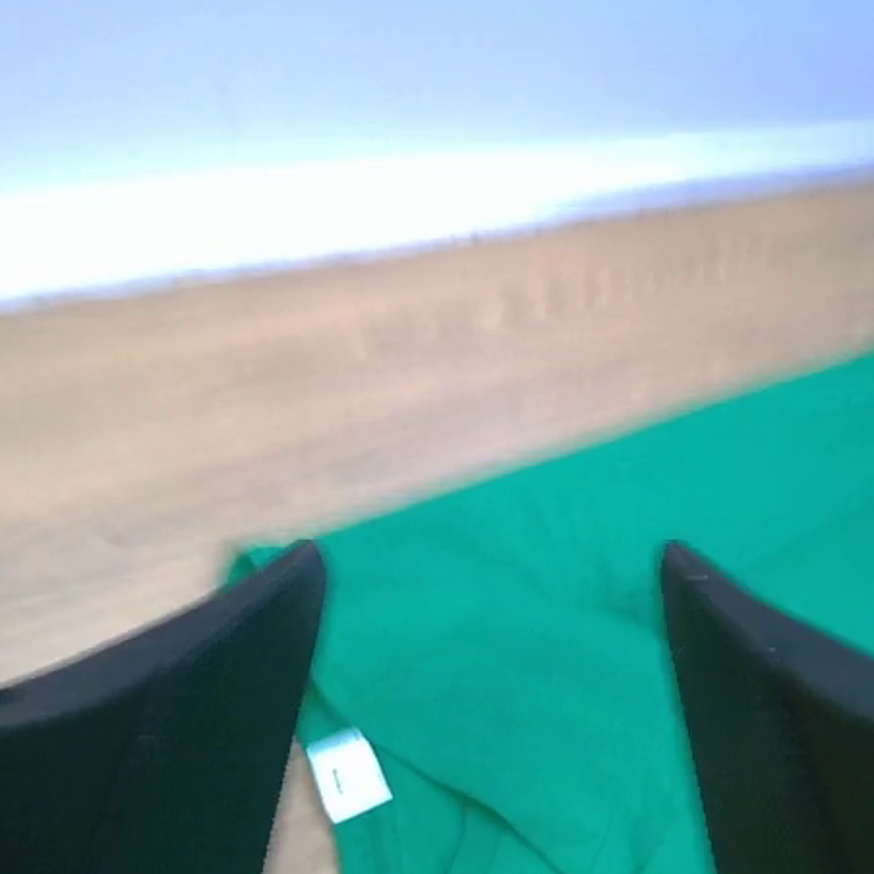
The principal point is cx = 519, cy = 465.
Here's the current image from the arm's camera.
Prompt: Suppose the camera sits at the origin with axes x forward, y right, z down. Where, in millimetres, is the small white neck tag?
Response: 355, -79, 152

